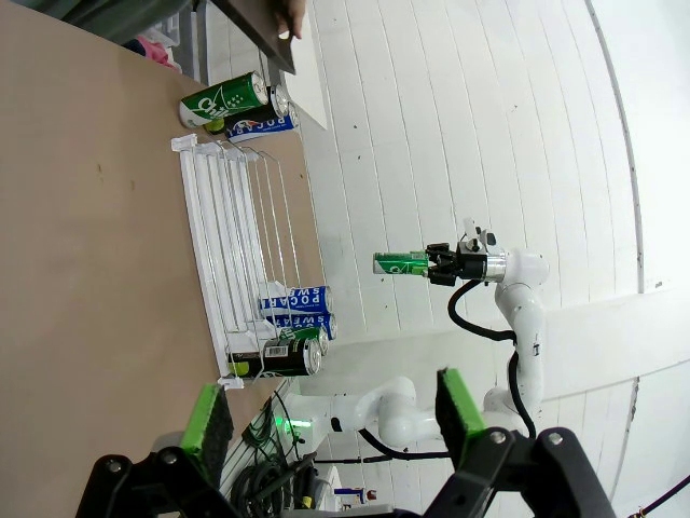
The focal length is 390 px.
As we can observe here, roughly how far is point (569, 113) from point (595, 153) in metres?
0.266

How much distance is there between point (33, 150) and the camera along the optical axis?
268 mm

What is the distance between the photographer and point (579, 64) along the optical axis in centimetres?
175.6

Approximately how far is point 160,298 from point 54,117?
253 millimetres

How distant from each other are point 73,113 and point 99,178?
7.9 cm

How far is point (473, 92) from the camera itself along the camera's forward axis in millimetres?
1892

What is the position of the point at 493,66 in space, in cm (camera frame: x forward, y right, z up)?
(185.0, 82.3, 108.0)

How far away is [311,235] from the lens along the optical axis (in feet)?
3.758

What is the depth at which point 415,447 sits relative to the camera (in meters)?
2.188

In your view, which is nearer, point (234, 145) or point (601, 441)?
point (234, 145)

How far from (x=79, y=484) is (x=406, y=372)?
6.570ft

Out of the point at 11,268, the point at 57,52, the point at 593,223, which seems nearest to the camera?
the point at 11,268

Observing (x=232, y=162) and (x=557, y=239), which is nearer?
(x=232, y=162)

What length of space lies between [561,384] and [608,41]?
208.4cm

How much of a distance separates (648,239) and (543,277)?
1.605 meters

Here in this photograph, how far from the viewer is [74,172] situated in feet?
1.059

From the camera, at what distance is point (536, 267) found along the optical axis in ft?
2.862

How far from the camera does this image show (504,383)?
2015 mm

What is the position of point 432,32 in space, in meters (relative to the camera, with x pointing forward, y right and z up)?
(1.883, 0.500, 1.285)

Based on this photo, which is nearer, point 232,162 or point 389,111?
point 232,162

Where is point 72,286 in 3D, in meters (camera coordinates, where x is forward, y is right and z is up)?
(0.313, -0.260, -0.022)

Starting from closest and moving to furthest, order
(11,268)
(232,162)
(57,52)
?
(11,268) → (57,52) → (232,162)

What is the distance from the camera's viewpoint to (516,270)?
2.841 feet
